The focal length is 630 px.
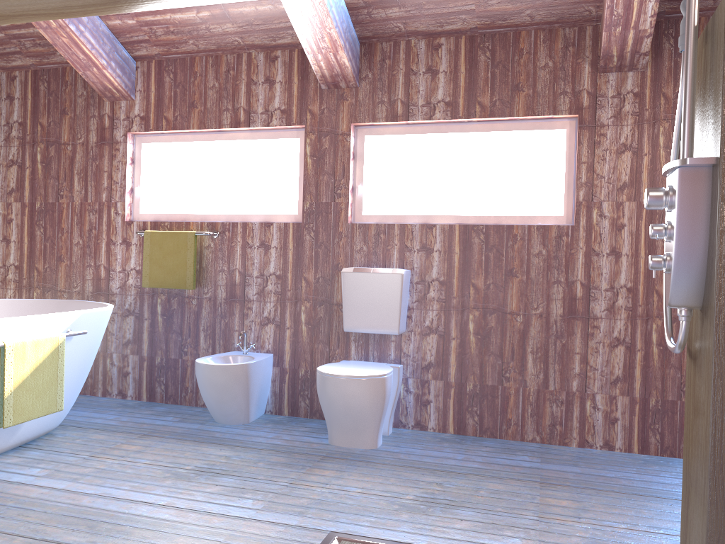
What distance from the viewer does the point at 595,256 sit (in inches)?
129

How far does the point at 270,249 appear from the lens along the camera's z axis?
150 inches

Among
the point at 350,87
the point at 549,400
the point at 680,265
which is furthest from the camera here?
the point at 350,87

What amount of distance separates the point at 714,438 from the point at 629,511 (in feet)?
4.50

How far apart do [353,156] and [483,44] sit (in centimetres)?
95

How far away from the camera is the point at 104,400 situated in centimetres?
405

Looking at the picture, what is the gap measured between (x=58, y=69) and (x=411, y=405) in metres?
3.26

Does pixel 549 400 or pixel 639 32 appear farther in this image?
pixel 549 400

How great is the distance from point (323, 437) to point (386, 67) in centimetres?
210

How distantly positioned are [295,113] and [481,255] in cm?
140

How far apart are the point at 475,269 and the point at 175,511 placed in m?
1.96

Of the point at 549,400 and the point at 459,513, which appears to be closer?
the point at 459,513

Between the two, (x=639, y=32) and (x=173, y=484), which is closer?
(x=173, y=484)

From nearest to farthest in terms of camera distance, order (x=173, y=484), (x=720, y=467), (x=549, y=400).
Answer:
(x=720, y=467), (x=173, y=484), (x=549, y=400)

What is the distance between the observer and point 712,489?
49.1 inches

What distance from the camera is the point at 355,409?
3055 millimetres

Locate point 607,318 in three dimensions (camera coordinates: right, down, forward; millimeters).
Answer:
(1268, 240, 3254)

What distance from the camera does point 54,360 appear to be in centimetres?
286

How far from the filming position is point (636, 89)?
3.21 m

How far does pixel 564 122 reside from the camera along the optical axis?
11.1 feet

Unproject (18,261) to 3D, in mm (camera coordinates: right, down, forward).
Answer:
(-2407, -72, 4387)

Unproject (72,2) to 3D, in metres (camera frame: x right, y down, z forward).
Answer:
(-1.21, -1.12, 2.62)

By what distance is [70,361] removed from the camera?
3.12 m
